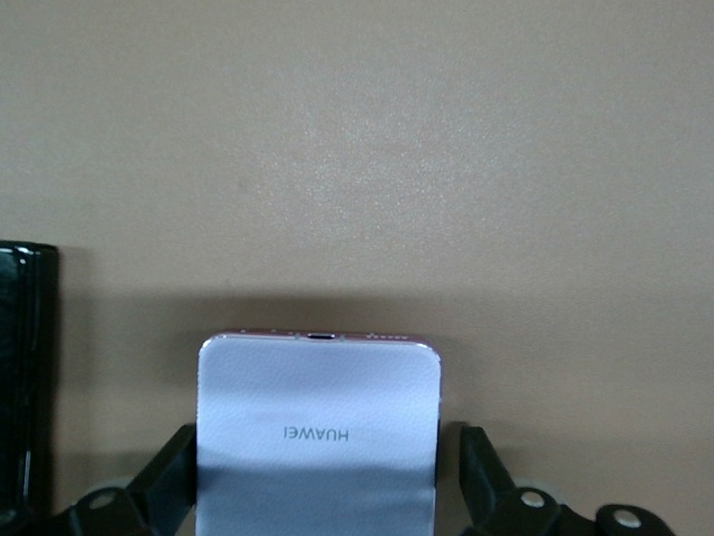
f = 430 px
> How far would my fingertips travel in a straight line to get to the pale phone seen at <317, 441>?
36 millimeters
